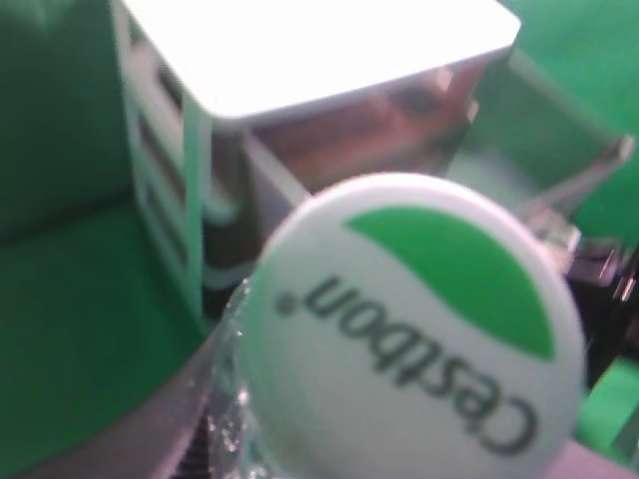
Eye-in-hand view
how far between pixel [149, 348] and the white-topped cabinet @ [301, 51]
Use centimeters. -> 34.7cm
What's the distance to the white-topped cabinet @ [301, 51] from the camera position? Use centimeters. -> 42.0cm
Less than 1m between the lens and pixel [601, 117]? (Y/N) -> Y
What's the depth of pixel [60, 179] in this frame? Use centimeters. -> 58.8cm
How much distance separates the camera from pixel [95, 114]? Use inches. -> 22.1in
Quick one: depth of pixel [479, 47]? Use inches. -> 18.5in
